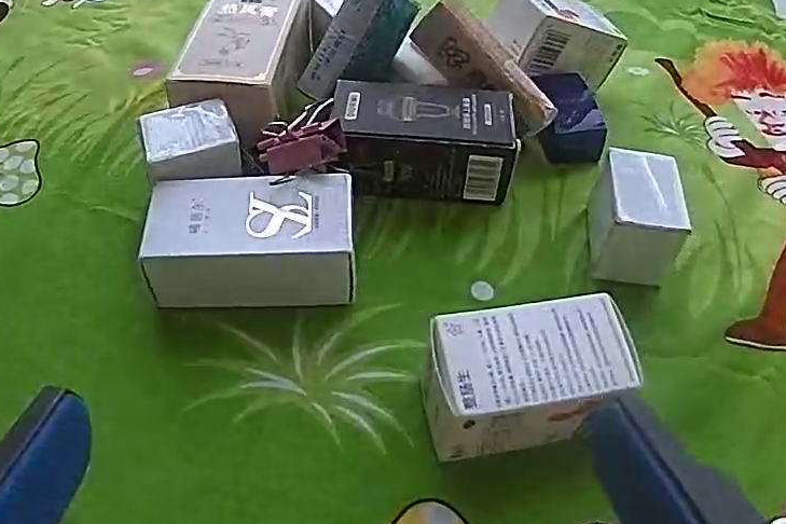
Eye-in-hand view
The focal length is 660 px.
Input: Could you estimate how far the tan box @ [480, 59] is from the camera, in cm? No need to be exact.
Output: 31 centimetres
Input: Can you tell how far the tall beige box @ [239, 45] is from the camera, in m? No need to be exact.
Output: 0.31 metres
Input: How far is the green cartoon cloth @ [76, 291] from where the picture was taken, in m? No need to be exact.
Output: 0.28 metres
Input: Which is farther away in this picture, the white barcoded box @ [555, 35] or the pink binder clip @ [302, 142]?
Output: The white barcoded box
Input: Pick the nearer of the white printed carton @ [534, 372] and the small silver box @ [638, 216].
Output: The white printed carton
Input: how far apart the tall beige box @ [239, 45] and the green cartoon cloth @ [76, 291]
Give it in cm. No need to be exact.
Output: 14 centimetres
